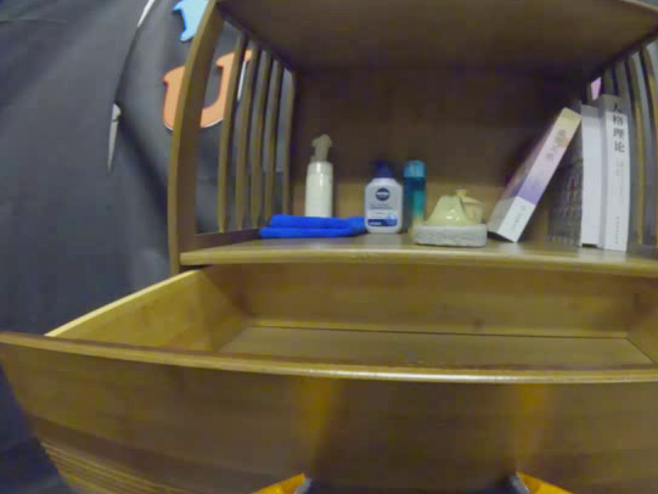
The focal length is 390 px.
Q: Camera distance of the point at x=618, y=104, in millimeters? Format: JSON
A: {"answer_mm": 413}
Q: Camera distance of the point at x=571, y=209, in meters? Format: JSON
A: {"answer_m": 0.492}
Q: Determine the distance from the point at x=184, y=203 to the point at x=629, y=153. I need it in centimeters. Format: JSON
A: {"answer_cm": 55.9}
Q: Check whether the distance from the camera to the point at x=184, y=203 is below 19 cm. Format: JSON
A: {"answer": false}
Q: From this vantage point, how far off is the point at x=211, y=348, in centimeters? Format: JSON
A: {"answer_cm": 40.5}
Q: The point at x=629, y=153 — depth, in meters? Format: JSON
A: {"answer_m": 0.410}
